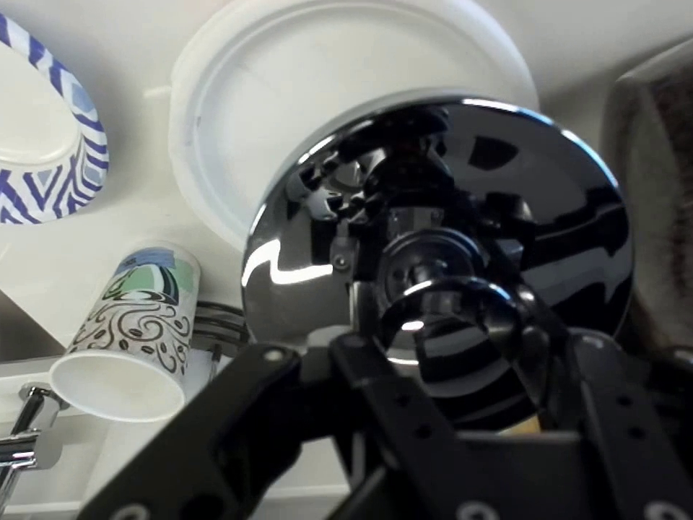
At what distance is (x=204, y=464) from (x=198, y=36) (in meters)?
0.245

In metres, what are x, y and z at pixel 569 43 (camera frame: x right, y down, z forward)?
(0.121, -0.118, 0.289)

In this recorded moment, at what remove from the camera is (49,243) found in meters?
0.415

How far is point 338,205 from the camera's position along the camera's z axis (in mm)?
169

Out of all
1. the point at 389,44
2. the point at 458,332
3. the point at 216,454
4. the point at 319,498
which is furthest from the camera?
the point at 319,498

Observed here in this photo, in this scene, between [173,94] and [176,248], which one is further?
[176,248]

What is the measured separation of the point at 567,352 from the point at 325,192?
84mm

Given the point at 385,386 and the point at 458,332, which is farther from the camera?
the point at 458,332

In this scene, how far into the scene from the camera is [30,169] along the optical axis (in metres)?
0.343

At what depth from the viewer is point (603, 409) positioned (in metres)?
0.094

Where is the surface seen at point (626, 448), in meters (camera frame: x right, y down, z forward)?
(0.044, 0.029, 0.083)

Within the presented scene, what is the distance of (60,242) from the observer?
41.3cm

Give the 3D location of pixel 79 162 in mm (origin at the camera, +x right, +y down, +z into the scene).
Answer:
(-161, -59, 319)

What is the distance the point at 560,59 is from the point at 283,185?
21.0 cm

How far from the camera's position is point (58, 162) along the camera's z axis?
33.8 cm

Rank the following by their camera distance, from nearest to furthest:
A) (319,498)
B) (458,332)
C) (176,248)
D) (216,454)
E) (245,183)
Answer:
1. (216,454)
2. (458,332)
3. (245,183)
4. (176,248)
5. (319,498)

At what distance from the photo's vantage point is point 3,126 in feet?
1.069

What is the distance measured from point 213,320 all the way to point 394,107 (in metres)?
0.347

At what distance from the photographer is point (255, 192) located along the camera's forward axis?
368 mm

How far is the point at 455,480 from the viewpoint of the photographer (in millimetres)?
74

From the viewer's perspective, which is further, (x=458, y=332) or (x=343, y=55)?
(x=343, y=55)

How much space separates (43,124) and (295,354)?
0.288m
